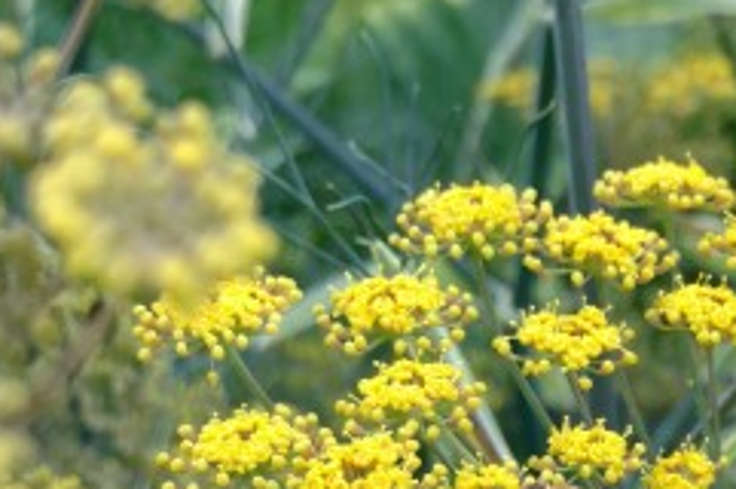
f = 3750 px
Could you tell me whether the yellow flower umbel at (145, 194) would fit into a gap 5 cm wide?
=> Yes
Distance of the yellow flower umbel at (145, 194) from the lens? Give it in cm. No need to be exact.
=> Roughly 39 cm
